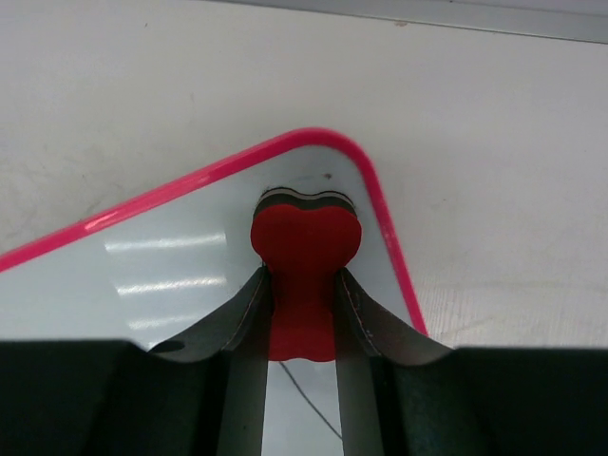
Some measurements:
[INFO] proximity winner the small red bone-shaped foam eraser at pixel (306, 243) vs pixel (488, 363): pixel (488, 363)
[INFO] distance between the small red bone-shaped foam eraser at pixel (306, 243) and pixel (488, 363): 10.0 centimetres
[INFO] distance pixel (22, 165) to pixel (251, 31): 25.8 centimetres
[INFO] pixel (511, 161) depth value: 28.9 centimetres
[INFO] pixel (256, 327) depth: 9.5 centimetres
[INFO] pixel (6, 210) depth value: 36.0 centimetres
